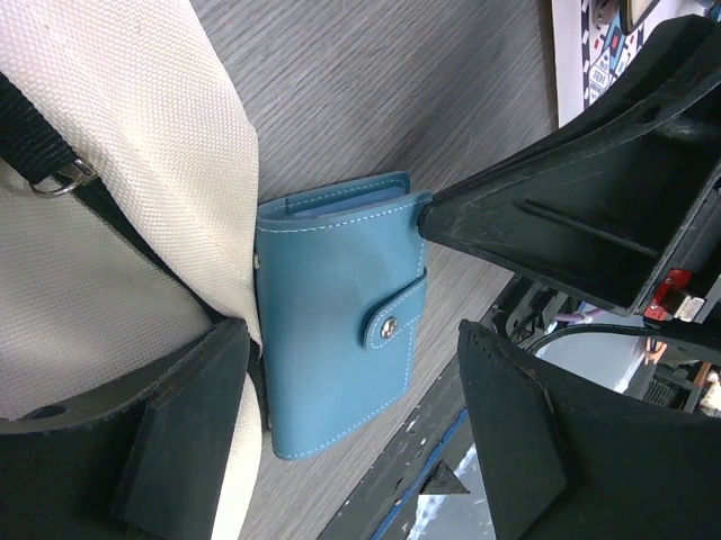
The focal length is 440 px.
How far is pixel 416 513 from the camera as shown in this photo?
320 millimetres

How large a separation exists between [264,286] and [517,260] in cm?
9.2

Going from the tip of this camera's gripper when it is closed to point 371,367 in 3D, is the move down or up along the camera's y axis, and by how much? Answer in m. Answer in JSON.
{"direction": "down", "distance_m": 0.022}

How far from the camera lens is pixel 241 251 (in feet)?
0.431

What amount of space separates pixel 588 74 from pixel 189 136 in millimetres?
260

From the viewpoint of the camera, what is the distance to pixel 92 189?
0.356 ft

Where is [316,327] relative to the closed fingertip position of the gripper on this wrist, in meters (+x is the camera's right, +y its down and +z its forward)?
(-0.013, 0.001, 0.008)

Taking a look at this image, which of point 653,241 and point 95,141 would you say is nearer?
point 95,141

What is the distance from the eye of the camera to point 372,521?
0.284 metres

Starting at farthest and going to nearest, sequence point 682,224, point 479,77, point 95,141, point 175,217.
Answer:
point 479,77 → point 682,224 → point 175,217 → point 95,141

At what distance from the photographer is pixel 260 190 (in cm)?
14.6

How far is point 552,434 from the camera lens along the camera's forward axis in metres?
0.077

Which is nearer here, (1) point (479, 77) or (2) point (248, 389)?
(2) point (248, 389)

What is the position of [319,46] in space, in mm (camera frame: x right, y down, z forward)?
(-14, -73, 142)

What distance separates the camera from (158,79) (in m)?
0.100

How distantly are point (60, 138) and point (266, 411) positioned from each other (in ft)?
0.413

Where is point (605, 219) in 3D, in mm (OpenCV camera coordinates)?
(85, -18, 154)

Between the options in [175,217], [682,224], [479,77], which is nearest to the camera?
[175,217]

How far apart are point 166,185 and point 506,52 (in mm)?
178

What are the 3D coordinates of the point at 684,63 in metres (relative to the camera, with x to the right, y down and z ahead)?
(0.101, -0.065, 0.137)

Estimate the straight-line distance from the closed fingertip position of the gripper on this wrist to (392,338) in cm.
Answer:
4.5

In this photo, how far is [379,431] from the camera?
0.252 m

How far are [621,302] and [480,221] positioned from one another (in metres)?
0.056

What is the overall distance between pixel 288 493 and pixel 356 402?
6.5cm

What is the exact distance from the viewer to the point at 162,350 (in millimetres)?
136

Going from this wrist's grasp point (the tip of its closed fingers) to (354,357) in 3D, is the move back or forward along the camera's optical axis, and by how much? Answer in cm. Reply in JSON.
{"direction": "forward", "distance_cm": 2.8}

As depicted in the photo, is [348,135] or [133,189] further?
[348,135]
